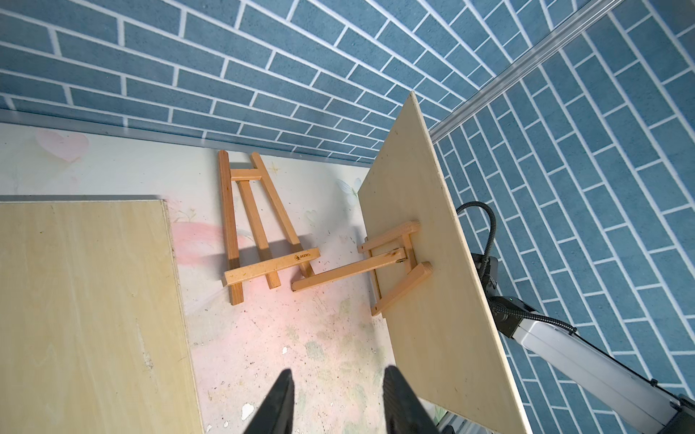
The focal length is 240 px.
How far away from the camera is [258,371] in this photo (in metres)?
0.413

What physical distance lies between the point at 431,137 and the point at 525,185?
0.305 metres

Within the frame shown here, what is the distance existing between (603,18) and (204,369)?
101.3 centimetres

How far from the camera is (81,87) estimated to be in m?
0.348

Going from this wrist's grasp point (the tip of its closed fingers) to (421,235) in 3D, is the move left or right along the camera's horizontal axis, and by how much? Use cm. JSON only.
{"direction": "right", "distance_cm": 13.3}

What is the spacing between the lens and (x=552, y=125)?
601 millimetres

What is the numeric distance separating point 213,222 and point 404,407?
18.19 inches

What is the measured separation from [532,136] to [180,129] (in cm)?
82.8

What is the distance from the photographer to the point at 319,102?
527 millimetres

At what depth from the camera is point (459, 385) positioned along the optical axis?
0.335 m

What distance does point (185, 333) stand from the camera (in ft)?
1.197

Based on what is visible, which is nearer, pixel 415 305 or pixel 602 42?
pixel 415 305

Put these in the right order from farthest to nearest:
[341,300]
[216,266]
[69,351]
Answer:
[341,300]
[216,266]
[69,351]

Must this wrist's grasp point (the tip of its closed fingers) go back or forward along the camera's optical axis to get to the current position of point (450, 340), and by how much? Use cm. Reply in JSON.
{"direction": "forward", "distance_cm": 25.4}

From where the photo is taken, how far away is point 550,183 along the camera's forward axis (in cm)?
61.2

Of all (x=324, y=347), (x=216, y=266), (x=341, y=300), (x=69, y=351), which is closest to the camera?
(x=69, y=351)

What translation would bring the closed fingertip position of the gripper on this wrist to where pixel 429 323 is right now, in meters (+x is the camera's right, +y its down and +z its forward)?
(0.146, 0.088, 0.299)

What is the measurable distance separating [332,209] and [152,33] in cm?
43.9

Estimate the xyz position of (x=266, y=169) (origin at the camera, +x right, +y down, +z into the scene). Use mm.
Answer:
(-157, -126, 522)

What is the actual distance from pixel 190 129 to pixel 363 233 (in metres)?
0.459

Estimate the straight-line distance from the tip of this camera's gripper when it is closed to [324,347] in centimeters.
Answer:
44.1

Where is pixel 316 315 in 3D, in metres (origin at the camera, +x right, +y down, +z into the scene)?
(-0.049, 0.165, 0.514)

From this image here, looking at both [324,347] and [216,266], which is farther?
[324,347]

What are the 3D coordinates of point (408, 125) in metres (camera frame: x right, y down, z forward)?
(0.112, -0.164, 0.398)

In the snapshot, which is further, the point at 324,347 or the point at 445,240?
the point at 324,347

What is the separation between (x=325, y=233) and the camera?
0.605 meters

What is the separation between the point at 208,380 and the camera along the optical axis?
369 millimetres
